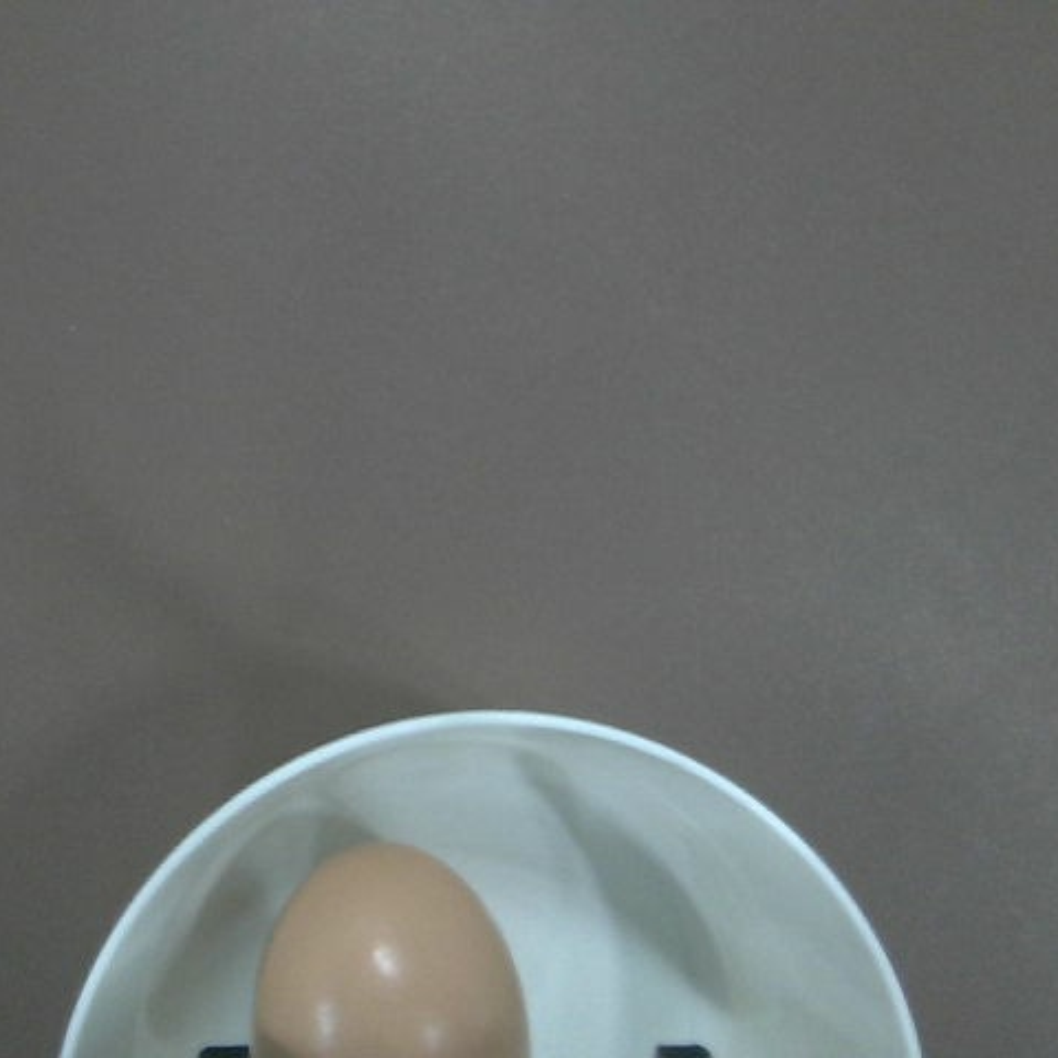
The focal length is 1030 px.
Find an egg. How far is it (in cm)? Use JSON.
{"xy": [386, 964], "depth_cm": 14.7}
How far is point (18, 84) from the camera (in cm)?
18.2
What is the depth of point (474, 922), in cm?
15.6
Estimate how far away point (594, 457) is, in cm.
18.5
